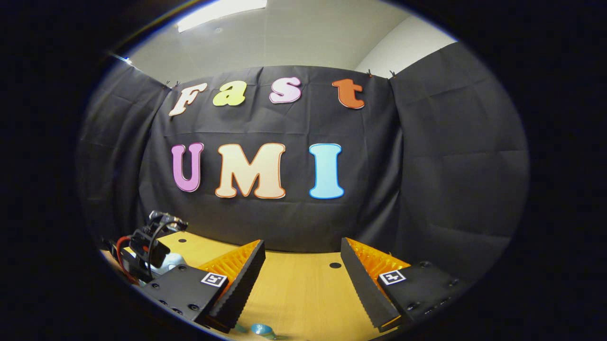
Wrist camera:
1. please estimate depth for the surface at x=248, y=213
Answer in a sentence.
The camera is 71.8 cm from the surface at x=248, y=213.
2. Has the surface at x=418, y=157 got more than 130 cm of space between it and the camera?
no
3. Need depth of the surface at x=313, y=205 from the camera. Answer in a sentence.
That's 73.2 cm.
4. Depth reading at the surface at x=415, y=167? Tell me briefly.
65.9 cm or so.
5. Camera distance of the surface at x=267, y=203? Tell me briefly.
Approximately 72.7 cm.
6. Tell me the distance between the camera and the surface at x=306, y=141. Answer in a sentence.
The depth is 77.5 cm.
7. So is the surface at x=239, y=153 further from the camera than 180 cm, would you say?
no
